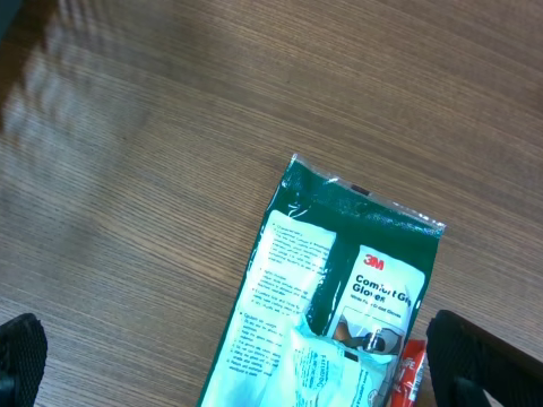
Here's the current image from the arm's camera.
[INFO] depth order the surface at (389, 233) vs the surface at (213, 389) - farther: The surface at (389, 233).
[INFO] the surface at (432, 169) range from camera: 31.7 cm.
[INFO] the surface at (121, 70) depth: 28.4 cm.
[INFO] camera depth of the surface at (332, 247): 27.6 cm.
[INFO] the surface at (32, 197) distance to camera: 25.6 cm.
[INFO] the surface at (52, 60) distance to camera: 27.6 cm.
